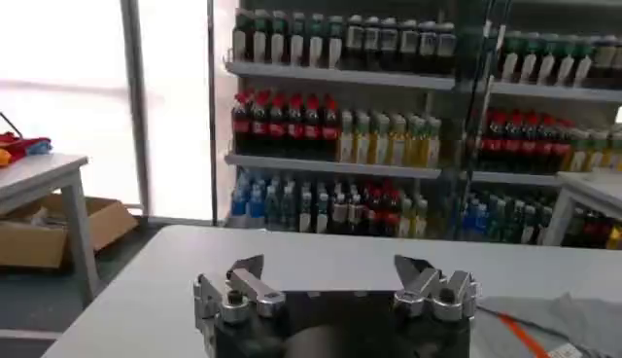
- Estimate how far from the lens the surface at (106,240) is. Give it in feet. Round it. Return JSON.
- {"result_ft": 6}
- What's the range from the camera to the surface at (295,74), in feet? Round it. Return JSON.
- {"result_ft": 4}
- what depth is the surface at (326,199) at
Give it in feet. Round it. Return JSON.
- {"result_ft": 5}
